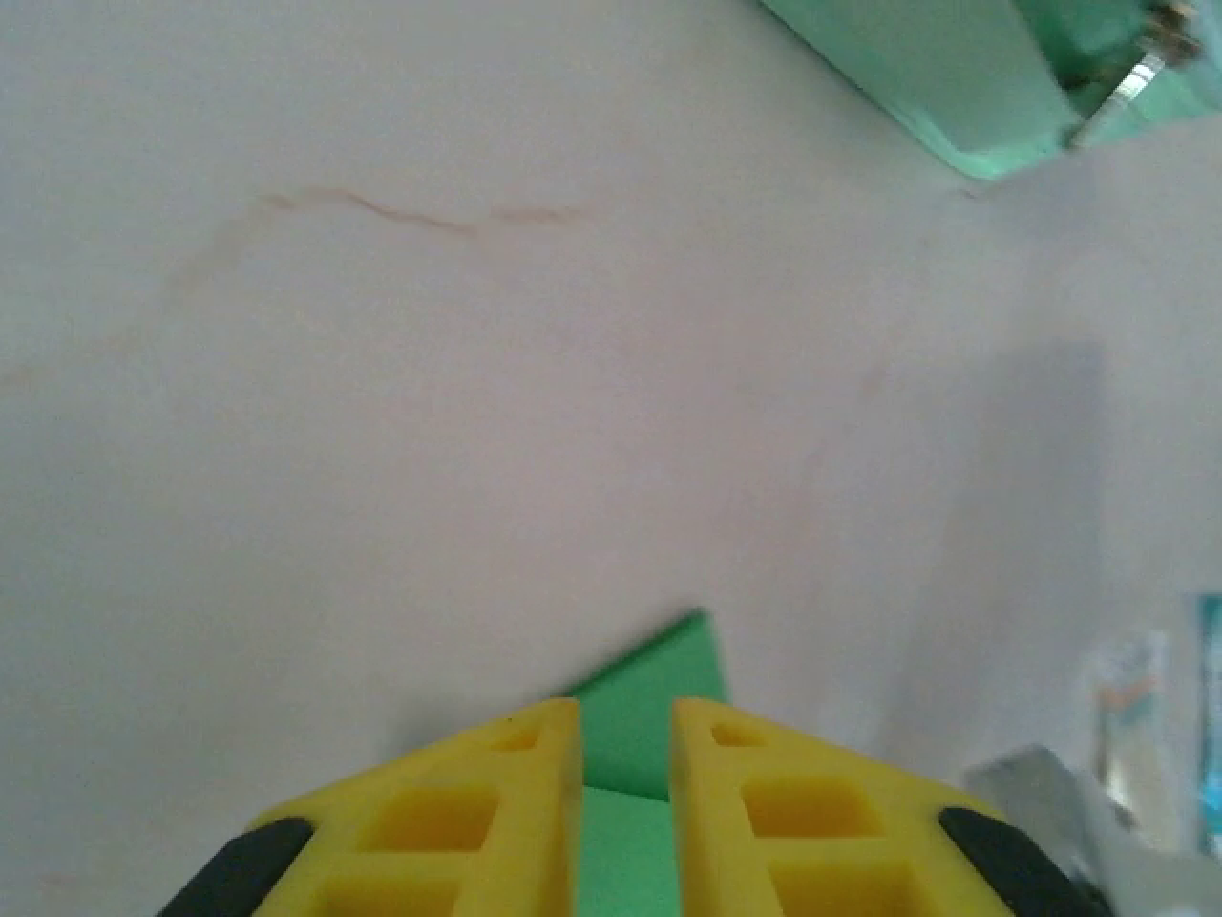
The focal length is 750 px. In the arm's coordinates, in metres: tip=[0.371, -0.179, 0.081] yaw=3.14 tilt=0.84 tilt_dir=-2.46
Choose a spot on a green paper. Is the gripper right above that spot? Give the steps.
Green paper: pixel (631, 696)
Spot straight below the gripper: (400, 654)
Error right in the picture ≈ 0.056 m
Error up in the picture ≈ -0.018 m
Picture right, in the arm's axes = (cos(yaw), sin(yaw)) = (cos(3.14), sin(3.14)) = (-1.000, 0.002)
Picture up, in the arm's axes = (-sin(yaw), cos(yaw)) = (-0.002, -1.000)
Move = error right × picture right + error up × picture up = 0.056 × (-1.000, 0.002) + (-0.018) × (-0.002, -1.000) = (-0.056, 0.018) m
Target = tip + move = (0.371, -0.179) + (-0.056, 0.018) = (0.315, -0.161) m
Length of the move = √((-0.056)² + 0.018²) = 0.059 m
Lined up (within 0.02 m)? 0.059 ≥ 0.02, so no
